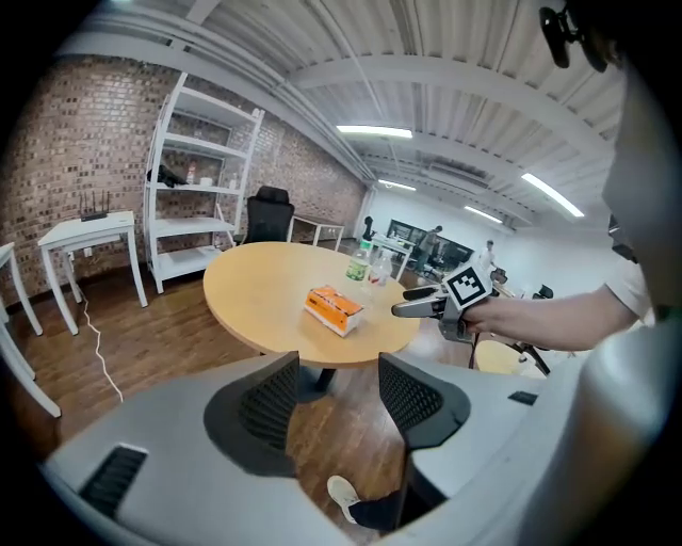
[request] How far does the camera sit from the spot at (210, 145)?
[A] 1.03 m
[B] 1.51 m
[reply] A
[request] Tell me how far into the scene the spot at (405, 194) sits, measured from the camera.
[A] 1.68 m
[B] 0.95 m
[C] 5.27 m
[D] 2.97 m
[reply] C
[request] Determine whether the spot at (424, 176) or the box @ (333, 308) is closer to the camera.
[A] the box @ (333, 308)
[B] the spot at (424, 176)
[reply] A
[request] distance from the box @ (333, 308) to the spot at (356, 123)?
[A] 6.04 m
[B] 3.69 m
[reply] B
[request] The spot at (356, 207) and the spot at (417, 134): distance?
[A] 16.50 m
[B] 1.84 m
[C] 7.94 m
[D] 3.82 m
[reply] D
